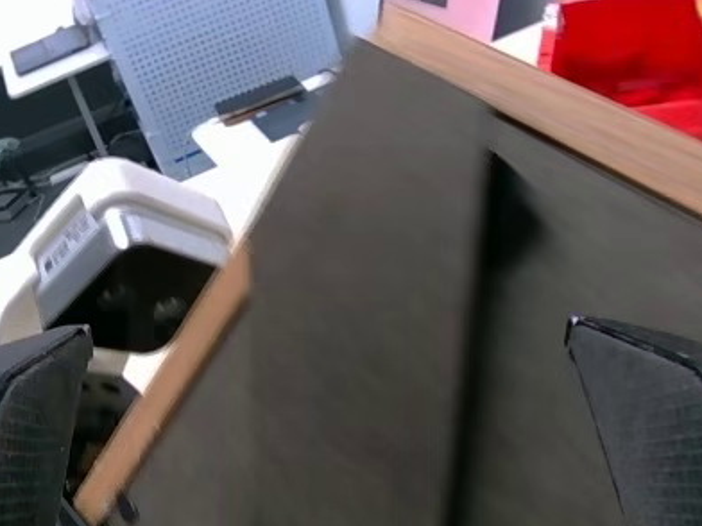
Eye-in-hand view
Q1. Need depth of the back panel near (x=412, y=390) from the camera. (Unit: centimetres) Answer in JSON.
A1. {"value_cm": 13}

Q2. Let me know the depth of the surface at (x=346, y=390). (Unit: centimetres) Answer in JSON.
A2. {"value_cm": 14}

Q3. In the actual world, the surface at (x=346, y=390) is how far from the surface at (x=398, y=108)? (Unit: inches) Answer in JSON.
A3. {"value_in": 2}

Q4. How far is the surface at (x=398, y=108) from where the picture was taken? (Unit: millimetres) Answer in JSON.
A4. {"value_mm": 142}

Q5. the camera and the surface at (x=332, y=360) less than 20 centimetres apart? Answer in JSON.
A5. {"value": true}

